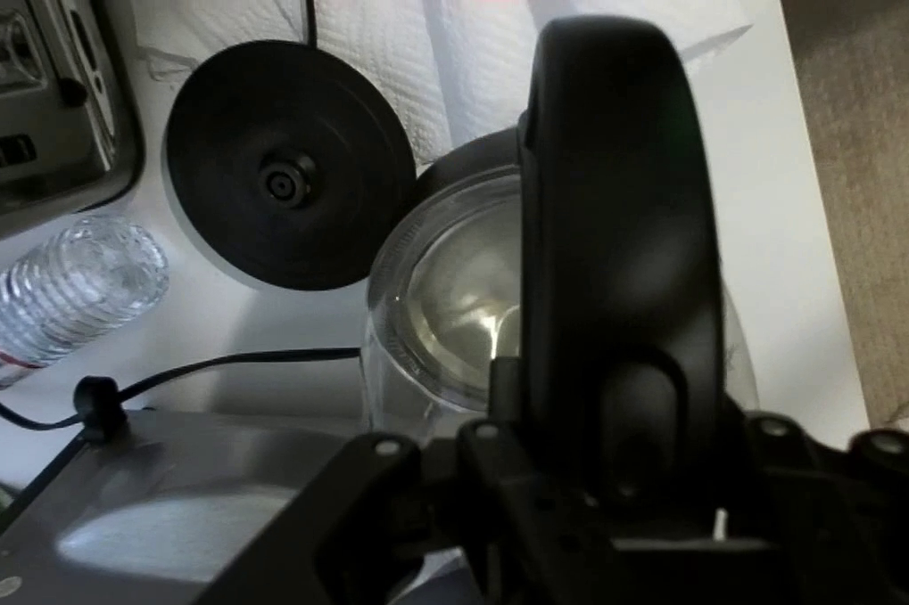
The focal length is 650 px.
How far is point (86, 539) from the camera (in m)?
0.344
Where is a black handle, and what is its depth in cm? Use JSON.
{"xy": [623, 306], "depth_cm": 12.8}
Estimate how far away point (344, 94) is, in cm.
35.1
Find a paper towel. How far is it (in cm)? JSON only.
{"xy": [440, 50], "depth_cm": 34.4}
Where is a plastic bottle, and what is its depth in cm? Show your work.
Location: (87, 279)
Opposite edges: (8, 267), (63, 356)
Apparent size = √((63 − 8)² + (356 − 267)²) = 105 px
Physical size ≈ 6.0 cm
Depth = focal length × physical size / apparent size = 650 × 6.0 / 105 = 37.1 cm
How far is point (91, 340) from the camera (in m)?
0.413
